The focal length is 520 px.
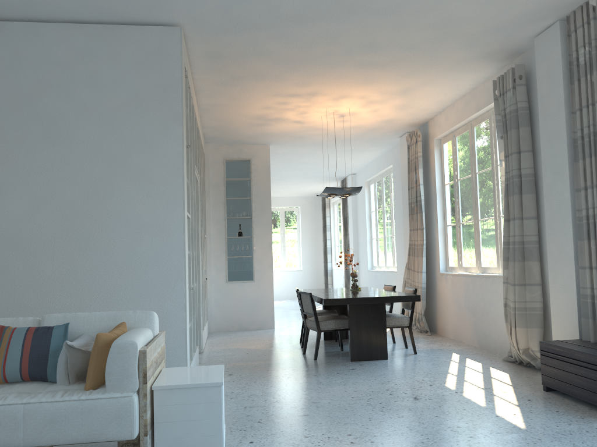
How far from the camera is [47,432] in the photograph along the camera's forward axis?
2543 mm

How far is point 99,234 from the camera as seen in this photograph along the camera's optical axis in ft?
14.0

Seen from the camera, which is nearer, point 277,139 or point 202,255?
point 202,255

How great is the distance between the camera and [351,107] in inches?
278

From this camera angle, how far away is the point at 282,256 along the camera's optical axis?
53.9ft

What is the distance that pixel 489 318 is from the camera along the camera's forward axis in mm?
6191

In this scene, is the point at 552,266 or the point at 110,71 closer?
the point at 110,71

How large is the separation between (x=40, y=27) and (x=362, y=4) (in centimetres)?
268

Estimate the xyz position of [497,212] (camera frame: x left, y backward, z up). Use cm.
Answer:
(-236, -614, 21)

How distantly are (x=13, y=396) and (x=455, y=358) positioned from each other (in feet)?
15.1

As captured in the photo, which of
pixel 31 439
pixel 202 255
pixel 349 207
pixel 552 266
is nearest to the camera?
pixel 31 439

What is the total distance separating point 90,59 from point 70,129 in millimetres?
623

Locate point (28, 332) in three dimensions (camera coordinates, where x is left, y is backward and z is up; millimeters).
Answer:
(1596, -3060, -608)

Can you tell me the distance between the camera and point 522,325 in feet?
16.6

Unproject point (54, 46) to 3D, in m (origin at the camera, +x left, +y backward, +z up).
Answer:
(2.04, -4.32, 1.54)

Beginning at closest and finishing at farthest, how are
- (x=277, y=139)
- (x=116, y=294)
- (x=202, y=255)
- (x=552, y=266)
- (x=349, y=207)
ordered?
(x=116, y=294)
(x=552, y=266)
(x=202, y=255)
(x=277, y=139)
(x=349, y=207)

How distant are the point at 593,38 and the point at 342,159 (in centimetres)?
664

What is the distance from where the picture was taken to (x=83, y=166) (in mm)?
4291

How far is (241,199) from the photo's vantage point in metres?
9.02

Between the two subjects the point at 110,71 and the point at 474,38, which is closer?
the point at 110,71

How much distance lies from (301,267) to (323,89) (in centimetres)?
1051

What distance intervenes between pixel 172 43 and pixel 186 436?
3.23m

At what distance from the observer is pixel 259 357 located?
628 cm
